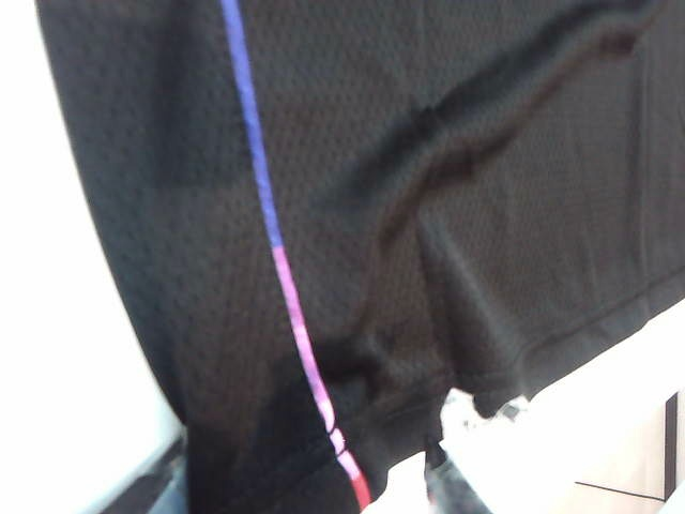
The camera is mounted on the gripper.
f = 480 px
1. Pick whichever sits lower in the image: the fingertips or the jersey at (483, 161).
the fingertips
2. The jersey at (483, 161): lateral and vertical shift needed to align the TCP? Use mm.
right by 51 and up by 31
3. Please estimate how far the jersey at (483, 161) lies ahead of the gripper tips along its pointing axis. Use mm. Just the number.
88
